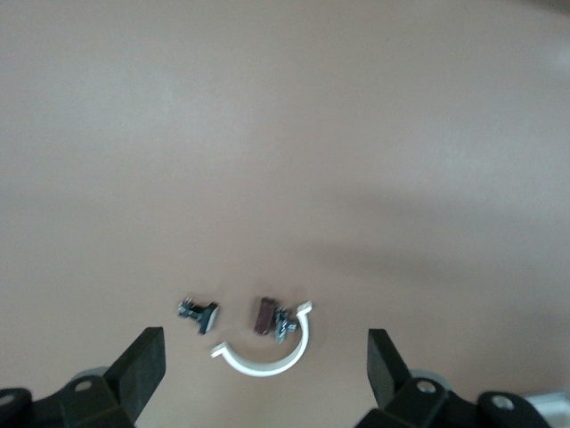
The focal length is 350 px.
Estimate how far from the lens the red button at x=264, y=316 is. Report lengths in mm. 603mm
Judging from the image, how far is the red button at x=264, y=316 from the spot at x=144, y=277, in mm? 224mm
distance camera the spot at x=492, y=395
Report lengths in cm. 10.9cm
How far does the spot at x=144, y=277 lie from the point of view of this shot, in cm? 61.2cm
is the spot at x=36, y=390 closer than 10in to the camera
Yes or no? no
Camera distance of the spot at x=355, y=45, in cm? 54.7cm
